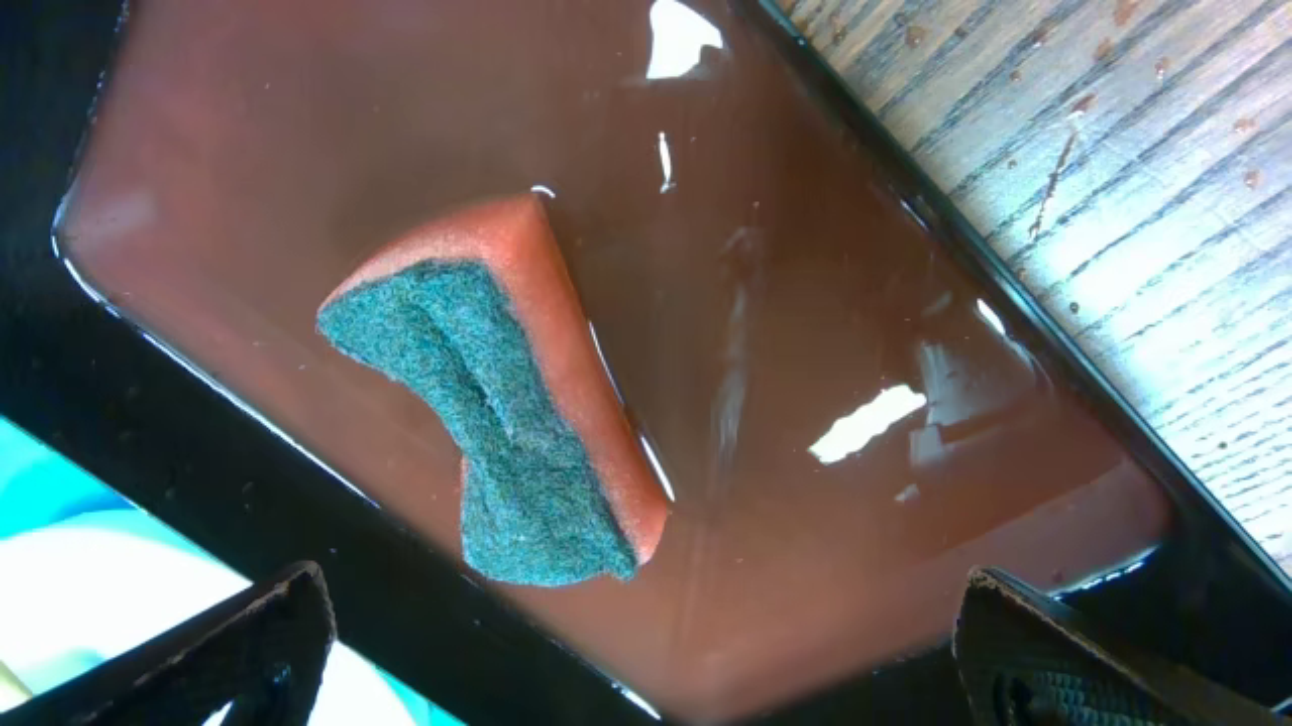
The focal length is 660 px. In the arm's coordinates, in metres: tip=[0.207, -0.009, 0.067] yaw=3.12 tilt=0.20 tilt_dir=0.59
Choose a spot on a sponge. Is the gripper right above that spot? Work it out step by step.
Sponge: at (455, 313)
Going straight down, the gripper lands at: (695, 343)
Offset right in the picture ~ -0.045 m
Offset up in the picture ~ 0.018 m
Picture right, in the arm's axes = (cos(yaw), sin(yaw)) = (cos(3.12), sin(3.12)) = (-1.000, 0.022)
Picture up, in the arm's axes = (-sin(yaw), cos(yaw)) = (-0.022, -1.000)
Move = offset right * picture right + offset up * picture up = -0.045 * (-1.000, 0.022) + 0.018 * (-0.022, -1.000) = (0.045, -0.019) m
Target = tip + move = (0.207, -0.009) + (0.045, -0.019) = (0.252, -0.028) m
Length of the move = sqrt(0.045**2 + (-0.019)**2) = 0.049 m
Lined up (within 0.02 m)? 0.049 >= 0.02, so no
